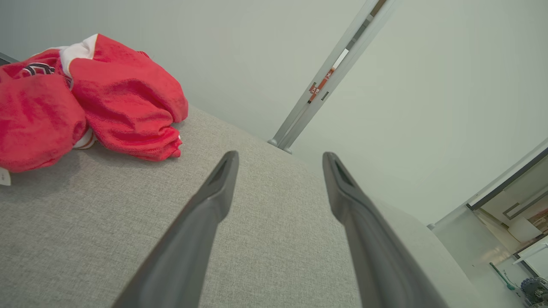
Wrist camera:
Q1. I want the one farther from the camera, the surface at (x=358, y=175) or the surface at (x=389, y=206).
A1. the surface at (x=358, y=175)

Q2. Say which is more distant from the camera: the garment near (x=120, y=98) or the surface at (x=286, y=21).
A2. the surface at (x=286, y=21)

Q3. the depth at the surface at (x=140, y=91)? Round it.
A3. 9 inches

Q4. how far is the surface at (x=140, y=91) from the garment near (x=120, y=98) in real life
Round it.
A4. 1 inch

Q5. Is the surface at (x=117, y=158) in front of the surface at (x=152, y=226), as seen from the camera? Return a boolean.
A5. false

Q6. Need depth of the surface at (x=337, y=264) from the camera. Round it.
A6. 12 inches

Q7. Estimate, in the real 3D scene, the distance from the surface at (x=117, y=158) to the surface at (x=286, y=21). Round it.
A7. 23 inches

